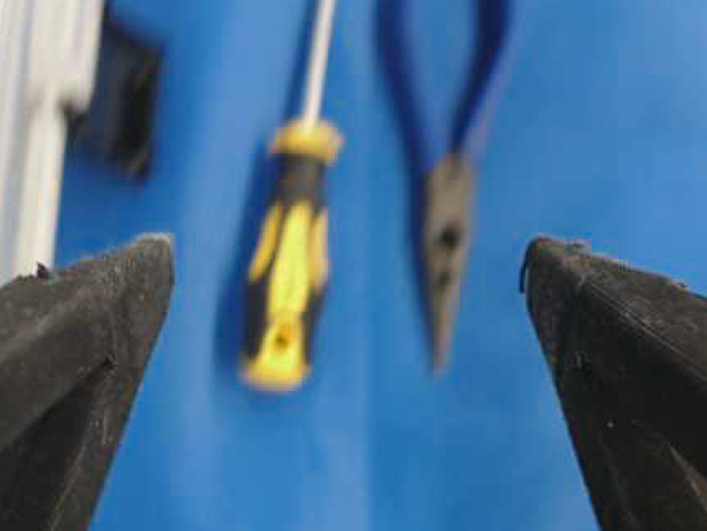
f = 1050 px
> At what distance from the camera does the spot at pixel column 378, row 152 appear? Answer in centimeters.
39.8 cm
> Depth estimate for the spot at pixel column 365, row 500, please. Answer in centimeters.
38.4 cm
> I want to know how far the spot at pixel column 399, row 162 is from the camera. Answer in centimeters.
40.0 cm
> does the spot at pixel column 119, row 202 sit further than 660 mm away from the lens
nope
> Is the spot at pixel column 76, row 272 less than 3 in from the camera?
nope
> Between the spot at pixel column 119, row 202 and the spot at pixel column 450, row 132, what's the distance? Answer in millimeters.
127 mm
